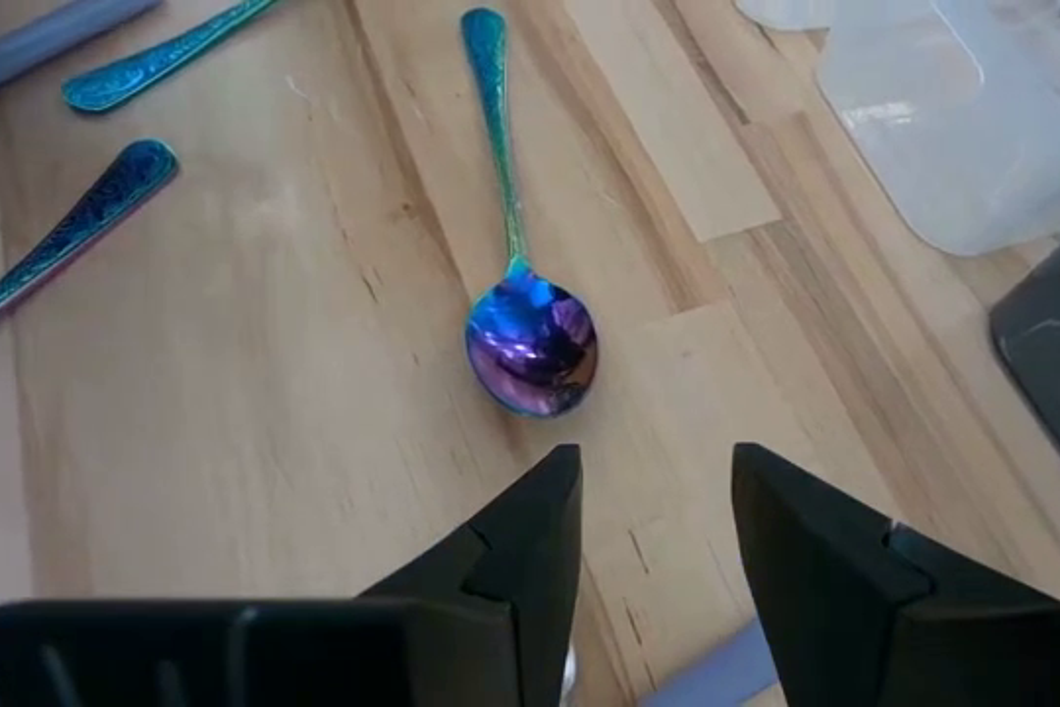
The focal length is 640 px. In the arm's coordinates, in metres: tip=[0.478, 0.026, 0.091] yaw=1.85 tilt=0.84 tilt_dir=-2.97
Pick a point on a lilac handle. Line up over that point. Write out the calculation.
Lilac handle: at (42, 46)
Where the gripper would land: (603, 563)
Error right in the picture ≈ -0.216 m
Error up in the picture ≈ 0.183 m
Picture right, in the arm's axes = (cos(yaw), sin(yaw)) = (cos(1.85), sin(1.85)) = (-0.276, 0.961)
Picture up, in the arm's axes = (-sin(yaw), cos(yaw)) = (-0.961, -0.276)
Move = error right · picture right + error up · picture up = -0.216 · (-0.276, 0.961) + 0.183 · (-0.961, -0.276) = (-0.116, -0.258) m
Goal = tip + move = (0.478, 0.026) + (-0.116, -0.258) = (0.362, -0.232) m
Distance to move = √((-0.116)² + (-0.258)²) = 0.283 m
Already lined up (within 0.02 m)? 0.283 ≥ 0.02, so no
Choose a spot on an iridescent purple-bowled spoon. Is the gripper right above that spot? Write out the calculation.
Iridescent purple-bowled spoon: at (529, 323)
Where the gripper would land: (603, 563)
Error right in the picture ≈ -0.026 m
Error up in the picture ≈ 0.069 m
Picture right, in the arm's axes = (cos(yaw), sin(yaw)) = (cos(1.85), sin(1.85)) = (-0.276, 0.961)
Picture up, in the arm's axes = (-sin(yaw), cos(yaw)) = (-0.961, -0.276)
Move = error right · picture right + error up · picture up = -0.026 · (-0.276, 0.961) + 0.069 · (-0.961, -0.276) = (-0.059, -0.044) m
Goal = tip + move = (0.478, 0.026) + (-0.059, -0.044) = (0.419, -0.018) m
Distance to move = √((-0.059)² + (-0.044)²) = 0.074 m
Lined up (within 0.02 m)? 0.074 ≥ 0.02, so no
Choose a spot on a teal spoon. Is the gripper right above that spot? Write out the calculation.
Teal spoon: at (110, 85)
Where the gripper would land: (603, 563)
Error right in the picture ≈ -0.191 m
Error up in the picture ≈ 0.170 m
Picture right, in the arm's axes = (cos(yaw), sin(yaw)) = (cos(1.85), sin(1.85)) = (-0.276, 0.961)
Picture up, in the arm's axes = (-sin(yaw), cos(yaw)) = (-0.961, -0.276)
Move = error right · picture right + error up · picture up = -0.191 · (-0.276, 0.961) + 0.170 · (-0.961, -0.276) = (-0.111, -0.230) m
Goal = tip + move = (0.478, 0.026) + (-0.111, -0.230) = (0.367, -0.204) m
Distance to move = √((-0.111)² + (-0.230)²) = 0.255 m
Lined up (within 0.02 m)? 0.255 ≥ 0.02, so no
